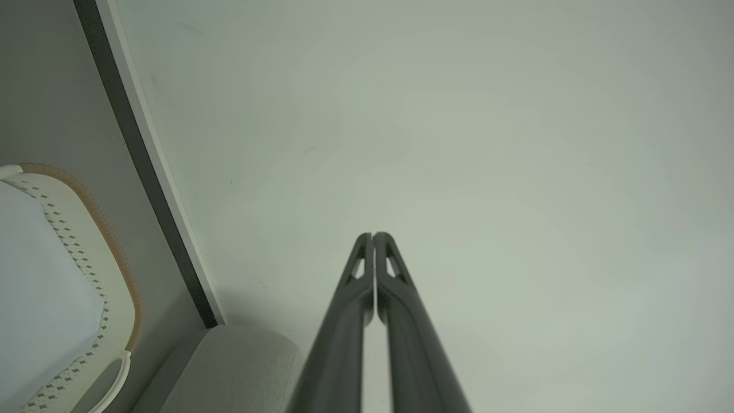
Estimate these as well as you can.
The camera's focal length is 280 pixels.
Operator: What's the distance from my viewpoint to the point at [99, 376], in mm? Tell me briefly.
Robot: Depth: 363mm.
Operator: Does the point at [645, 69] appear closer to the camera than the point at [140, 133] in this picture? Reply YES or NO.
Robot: YES
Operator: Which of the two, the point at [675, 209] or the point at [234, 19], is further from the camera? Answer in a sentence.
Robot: The point at [675, 209] is the more distant one.
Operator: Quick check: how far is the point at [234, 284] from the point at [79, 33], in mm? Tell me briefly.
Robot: Estimated: 601mm.
